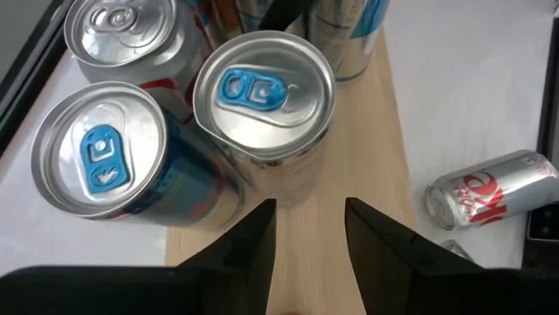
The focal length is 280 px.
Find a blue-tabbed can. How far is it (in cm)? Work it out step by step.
Pixel: (119, 169)
Opposite edges: (133, 220), (143, 90)
Apparent size = sqrt((143 - 133)^2 + (220 - 90)^2) = 130 px
Real size: about 4.9 cm
Distance = focal length * real size / apparent size = 280 * 4.9 / 130 = 10.6 cm
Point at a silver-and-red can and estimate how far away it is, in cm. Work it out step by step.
Pixel: (507, 186)
Opposite edges: (483, 163), (501, 218)
Apparent size = sqrt((501 - 483)^2 + (218 - 163)^2) = 58 px
Real size: about 6.1 cm
Distance = focal length * real size / apparent size = 280 * 6.1 / 58 = 29.4 cm
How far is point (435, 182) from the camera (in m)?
0.329
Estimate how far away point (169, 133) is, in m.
0.104
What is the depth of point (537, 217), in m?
0.322
